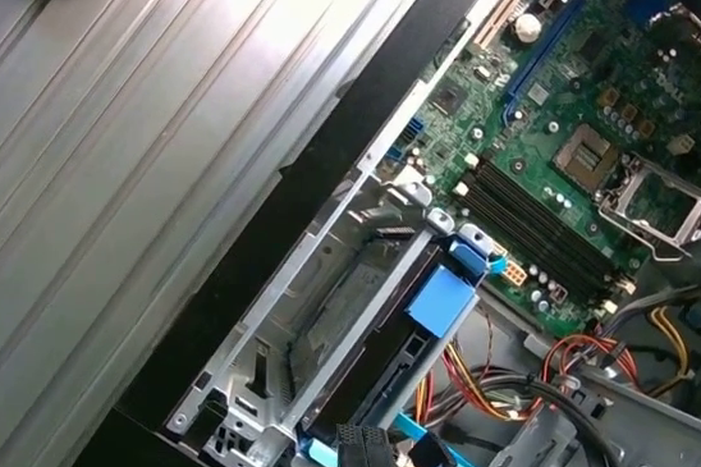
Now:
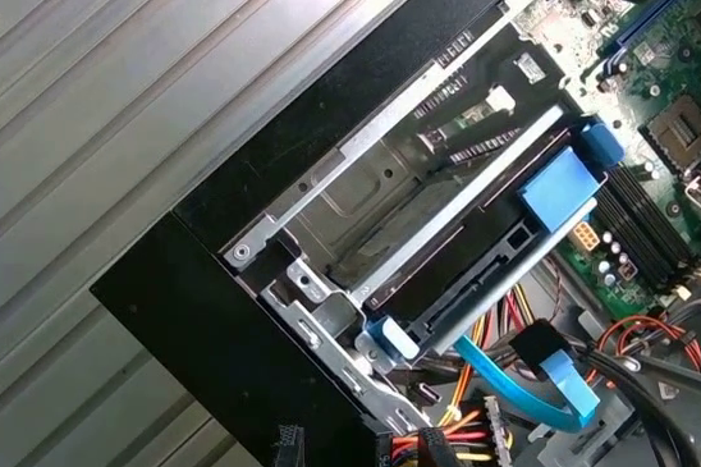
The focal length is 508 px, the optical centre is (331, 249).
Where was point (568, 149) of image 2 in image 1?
[440, 267]
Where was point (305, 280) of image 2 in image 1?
[239, 424]
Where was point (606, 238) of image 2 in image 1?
[533, 271]
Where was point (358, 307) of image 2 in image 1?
[289, 434]
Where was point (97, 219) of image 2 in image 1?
[77, 344]
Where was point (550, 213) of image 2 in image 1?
[435, 323]
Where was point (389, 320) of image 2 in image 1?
[315, 442]
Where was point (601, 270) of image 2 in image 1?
[534, 299]
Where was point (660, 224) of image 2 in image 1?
[581, 246]
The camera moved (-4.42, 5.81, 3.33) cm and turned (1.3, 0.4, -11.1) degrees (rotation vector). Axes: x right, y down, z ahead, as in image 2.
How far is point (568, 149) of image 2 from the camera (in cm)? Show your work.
Same point in image 1: (440, 267)
Lens distortion: small
Corrected for the turn = (440, 267) rotated by (-1.3, -0.4, 11.1) degrees = (430, 299)
Disparity in y = 299 - 149 = 150 px
Pixels from centre = 299 - 249 = 50 px
Depth = (focal length * move down - pixels from centre * move ahead) / disparity = (508 * 5.81 - 50 * 3.33) / 150 = (2951.48 - 166.5) / 150 = 2784.98 / 150 = 18.6 cm
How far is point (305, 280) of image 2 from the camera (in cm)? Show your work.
Same point in image 1: (239, 424)
Lens distortion: small
Corrected for the turn = (239, 424) rotated by (-1.3, -0.4, 11.1) degrees = (201, 416)
Disparity in y = 416 - 280 = 136 px
Pixels from centre = 416 - 249 = 167 px
Depth = (focal length * move down - pixels from centre * move ahead) / disparity = (508 * 5.81 - 167 * 3.33) / 136 = (2951.48 - 556.11) / 136 = 2395.37 / 136 = 17.6 cm
